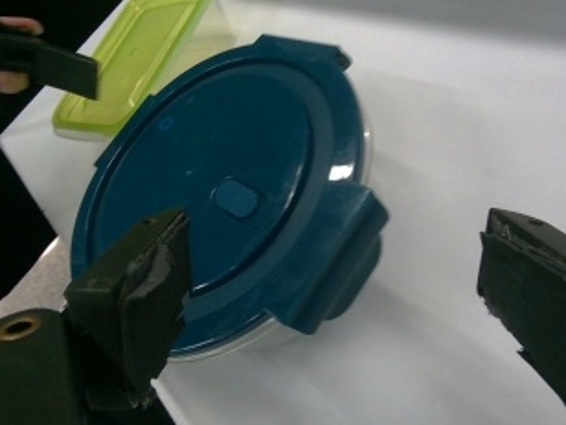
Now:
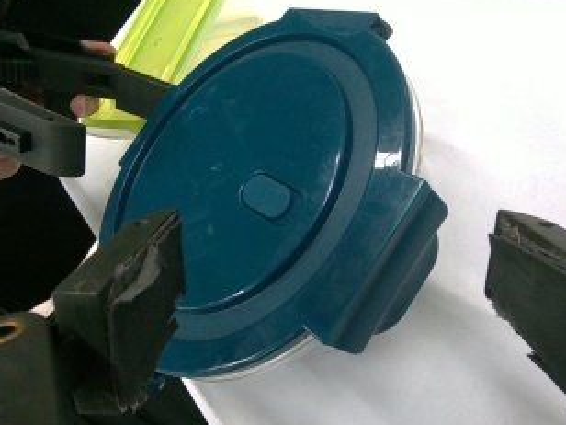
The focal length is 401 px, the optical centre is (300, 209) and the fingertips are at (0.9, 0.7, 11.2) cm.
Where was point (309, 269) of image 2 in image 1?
[271, 262]
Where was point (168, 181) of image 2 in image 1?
[144, 182]
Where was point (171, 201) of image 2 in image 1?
[148, 201]
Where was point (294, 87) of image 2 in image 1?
[265, 104]
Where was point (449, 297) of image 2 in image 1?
[390, 293]
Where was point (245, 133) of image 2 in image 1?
[218, 142]
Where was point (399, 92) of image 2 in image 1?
[354, 115]
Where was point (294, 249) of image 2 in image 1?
[259, 244]
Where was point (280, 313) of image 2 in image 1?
[245, 299]
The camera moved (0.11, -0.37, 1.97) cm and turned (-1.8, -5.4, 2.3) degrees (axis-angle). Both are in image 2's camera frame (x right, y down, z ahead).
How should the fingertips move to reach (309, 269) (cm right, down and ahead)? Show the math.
Match in image 1: (271, 262)
Lens distortion: small
Corrected for the turn = (271, 262) rotated by (1.8, 5.4, -2.3) degrees = (311, 249)
Parallax in y = 249 - 269 = -20 px
Pixels from centre = 249 - 209 = 40 px
Depth = (focal length · move down - pixels from centre · move ahead) / parallax = (401 · (-0.37) - 40 · 1.97) / (-20) = (-148.37 - 78.8) / (-20) = -227.17 / (-20) = 11.4 cm
Right of the camera = (x - centre x) · depth / focal length = (309 - 300) · 11.4 / 401 = 0.3 cm
Down from the camera = (y - centre y) · depth / focal length = (269 - 209) · 11.4 / 401 = 1.7 cm
From the fingertips = (right, down, depth) - fingertips = (0.3, 1.7, 11.4) - (0.9, 0.7, 11.2) = (-0.6, 1.0, 0.2) cm
If I closed now, would that point be between the fingertips? maybe
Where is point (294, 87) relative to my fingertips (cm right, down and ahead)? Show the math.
Match in image 1: (265, 104)
Lens distortion: small
Corrected for the turn = (265, 104) rotated by (1.8, 5.4, -2.3) degrees = (298, 92)
Parallax in y = 92 - 87 = 5 px, too small to triangulate
Depth by eye ≈ 14.8 cm
Right of the camera = (x - centre x) · depth / focal length = (294 - 300) · 14.8 / 401 = -0.2 cm
Down from the camera = (y - centre y) · depth / focal length = (87 - 209) · 14.8 / 401 = -4.5 cm
From the fingertips = (right, down, depth) - fingertips = (-0.2, -4.5, 14.8) - (0.9, 0.7, 11.2) = (-1.1, -5.2, 3.6) cm
If I closed now, would that point be between the fingertips? no
